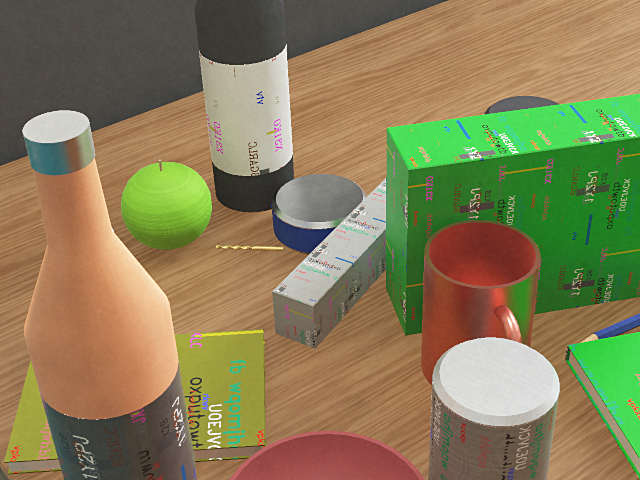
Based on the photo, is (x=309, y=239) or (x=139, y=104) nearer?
(x=309, y=239)

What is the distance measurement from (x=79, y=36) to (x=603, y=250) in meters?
0.570

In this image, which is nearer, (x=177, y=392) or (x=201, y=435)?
(x=177, y=392)

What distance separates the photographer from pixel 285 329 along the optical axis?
0.784 metres

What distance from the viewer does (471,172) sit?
70.8cm

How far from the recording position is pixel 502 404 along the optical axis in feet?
1.874

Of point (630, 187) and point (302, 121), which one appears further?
point (302, 121)

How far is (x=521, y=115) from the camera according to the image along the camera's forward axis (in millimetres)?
750

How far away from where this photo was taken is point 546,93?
1.099m

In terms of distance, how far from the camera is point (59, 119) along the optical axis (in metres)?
0.465

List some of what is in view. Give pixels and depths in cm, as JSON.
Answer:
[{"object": "box", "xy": [334, 274], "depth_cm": 78.1}, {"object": "bottle", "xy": [99, 326], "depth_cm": 49.3}]

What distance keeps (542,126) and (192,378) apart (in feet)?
1.037

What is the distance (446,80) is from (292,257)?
0.363 m

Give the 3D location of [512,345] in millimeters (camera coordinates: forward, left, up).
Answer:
(611, -117, -64)

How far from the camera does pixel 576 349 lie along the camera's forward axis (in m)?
0.744

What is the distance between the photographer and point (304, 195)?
0.889 meters

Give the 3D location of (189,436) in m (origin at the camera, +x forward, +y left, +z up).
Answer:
(0.581, 0.075, -0.114)

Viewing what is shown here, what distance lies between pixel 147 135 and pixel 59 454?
55.1 cm
